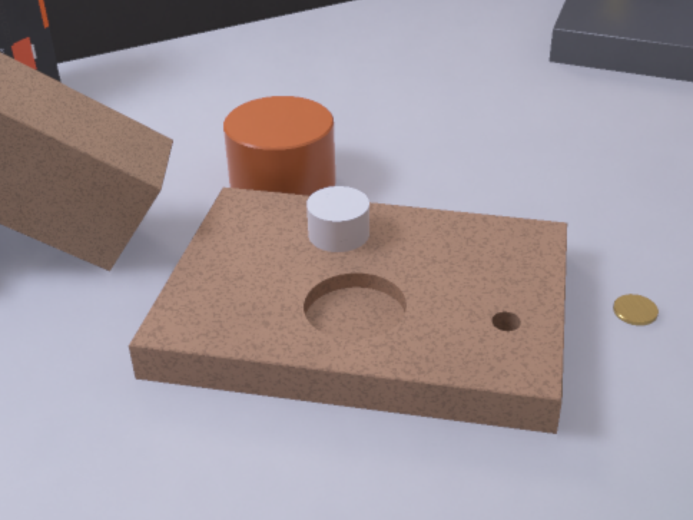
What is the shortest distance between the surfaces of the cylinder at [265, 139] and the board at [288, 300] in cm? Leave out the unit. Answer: 0.7
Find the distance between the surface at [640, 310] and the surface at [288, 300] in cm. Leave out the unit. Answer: 14.4
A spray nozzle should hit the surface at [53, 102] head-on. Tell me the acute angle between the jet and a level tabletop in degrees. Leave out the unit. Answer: 56
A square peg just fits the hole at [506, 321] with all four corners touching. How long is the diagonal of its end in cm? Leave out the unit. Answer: 1.1
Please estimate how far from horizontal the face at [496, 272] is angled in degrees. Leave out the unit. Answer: 0
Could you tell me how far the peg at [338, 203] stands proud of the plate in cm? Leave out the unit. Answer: 1.6
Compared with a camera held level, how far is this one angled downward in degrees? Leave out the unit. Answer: 37
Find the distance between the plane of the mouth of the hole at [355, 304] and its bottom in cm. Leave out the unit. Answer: 0.7
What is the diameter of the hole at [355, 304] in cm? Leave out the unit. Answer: 4.0
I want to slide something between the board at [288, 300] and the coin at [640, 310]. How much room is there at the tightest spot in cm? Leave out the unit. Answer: 2.1
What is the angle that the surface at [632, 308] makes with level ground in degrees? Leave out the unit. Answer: 0
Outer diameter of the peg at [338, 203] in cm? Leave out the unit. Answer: 2.6
